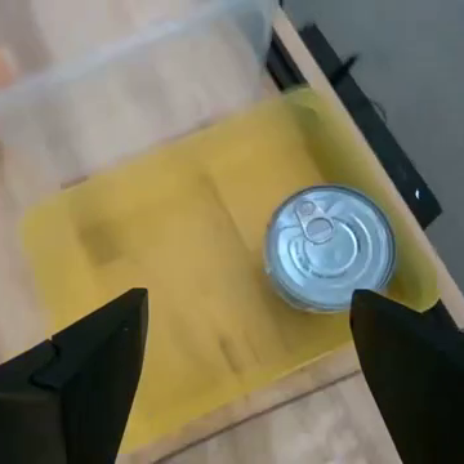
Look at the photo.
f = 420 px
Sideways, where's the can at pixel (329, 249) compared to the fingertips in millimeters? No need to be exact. 70 millimeters right or so.
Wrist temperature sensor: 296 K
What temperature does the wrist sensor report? 296 K
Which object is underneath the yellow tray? a light wooden table
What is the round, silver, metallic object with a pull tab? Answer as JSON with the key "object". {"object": "can"}
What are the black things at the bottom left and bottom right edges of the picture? the gripper's fingers
